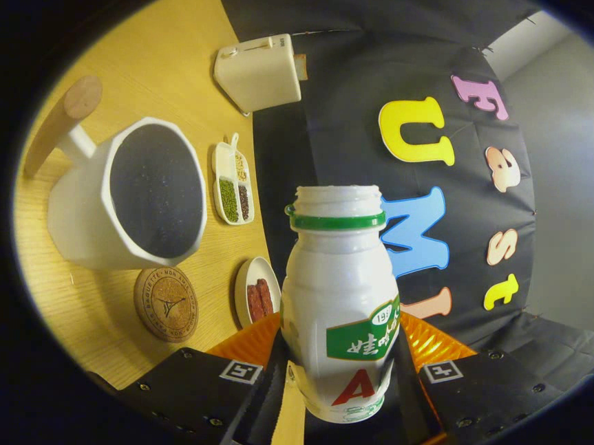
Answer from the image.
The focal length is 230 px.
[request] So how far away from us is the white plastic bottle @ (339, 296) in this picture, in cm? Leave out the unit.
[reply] 8.3
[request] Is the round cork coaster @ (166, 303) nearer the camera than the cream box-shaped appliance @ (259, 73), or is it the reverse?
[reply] round cork coaster
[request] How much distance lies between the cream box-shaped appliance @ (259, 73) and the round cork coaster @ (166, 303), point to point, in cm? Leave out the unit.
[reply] 46.4
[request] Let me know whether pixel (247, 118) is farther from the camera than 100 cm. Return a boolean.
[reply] False
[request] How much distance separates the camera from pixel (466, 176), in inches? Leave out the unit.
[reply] 28.8
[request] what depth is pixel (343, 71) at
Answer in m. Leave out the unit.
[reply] 0.786
